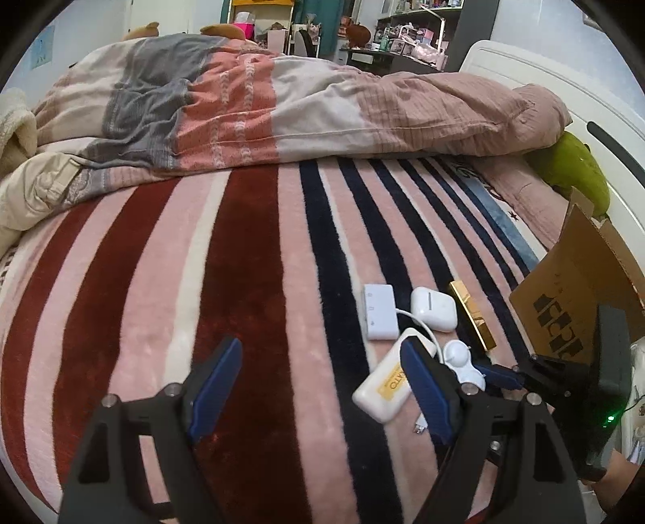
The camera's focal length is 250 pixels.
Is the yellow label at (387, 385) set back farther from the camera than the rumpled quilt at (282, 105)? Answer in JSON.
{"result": false}

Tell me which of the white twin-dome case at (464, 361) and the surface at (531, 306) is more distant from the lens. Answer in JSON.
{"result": "surface at (531, 306)"}

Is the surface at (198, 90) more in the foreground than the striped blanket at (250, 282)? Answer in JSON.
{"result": false}

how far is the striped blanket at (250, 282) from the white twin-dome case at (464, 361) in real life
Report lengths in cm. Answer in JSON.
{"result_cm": 20.4}

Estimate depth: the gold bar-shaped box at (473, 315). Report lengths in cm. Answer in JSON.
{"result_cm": 22.0}

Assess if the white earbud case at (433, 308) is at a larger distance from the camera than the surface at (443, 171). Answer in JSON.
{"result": false}

